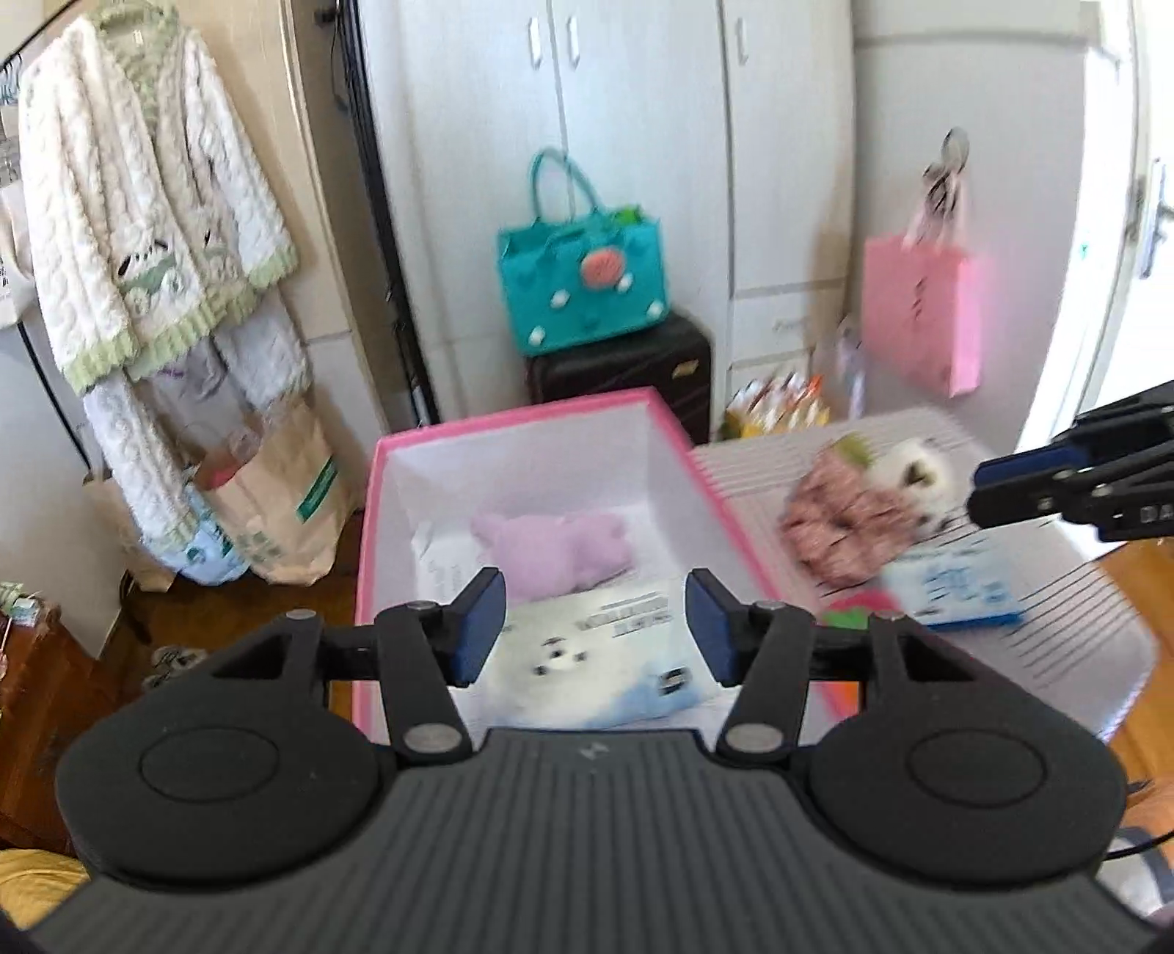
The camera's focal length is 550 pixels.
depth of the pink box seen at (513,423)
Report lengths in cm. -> 39.2
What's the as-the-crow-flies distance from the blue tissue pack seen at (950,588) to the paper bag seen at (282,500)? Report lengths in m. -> 1.101
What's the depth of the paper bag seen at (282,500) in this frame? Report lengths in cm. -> 98.3
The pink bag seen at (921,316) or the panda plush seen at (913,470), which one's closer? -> panda plush
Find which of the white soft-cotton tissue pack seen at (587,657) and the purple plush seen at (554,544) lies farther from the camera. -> purple plush
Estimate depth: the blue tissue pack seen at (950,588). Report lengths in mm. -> 342
